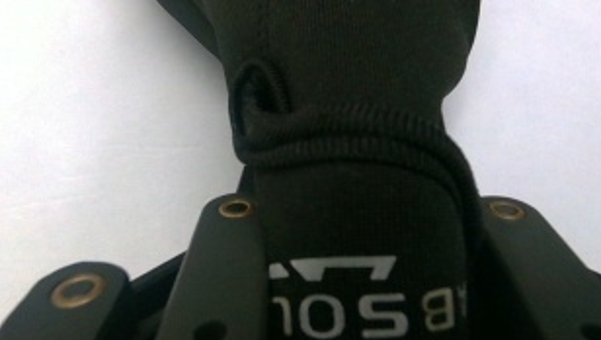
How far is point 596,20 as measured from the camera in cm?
13.7

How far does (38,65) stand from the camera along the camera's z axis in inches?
5.15

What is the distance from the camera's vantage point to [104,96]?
0.128 meters

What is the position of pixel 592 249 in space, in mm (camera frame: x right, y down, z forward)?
(83, 23, 117)

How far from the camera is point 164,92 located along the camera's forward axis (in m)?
0.129

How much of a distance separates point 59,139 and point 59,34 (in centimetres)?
3.6

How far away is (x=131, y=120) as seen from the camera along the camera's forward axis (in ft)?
0.414

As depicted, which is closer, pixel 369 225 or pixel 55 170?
pixel 369 225

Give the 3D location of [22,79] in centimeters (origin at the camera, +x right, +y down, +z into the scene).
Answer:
(-8.3, -2.7, 12.9)

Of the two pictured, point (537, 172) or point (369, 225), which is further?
point (537, 172)

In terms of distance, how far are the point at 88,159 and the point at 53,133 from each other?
1.3 centimetres

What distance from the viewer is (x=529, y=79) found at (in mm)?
130

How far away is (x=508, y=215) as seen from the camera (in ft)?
0.263

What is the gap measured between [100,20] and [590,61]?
0.521 ft

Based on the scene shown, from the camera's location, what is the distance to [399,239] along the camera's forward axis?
0.061m

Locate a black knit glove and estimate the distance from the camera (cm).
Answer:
(346, 69), 6.8 cm

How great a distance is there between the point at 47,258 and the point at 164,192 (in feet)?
0.111
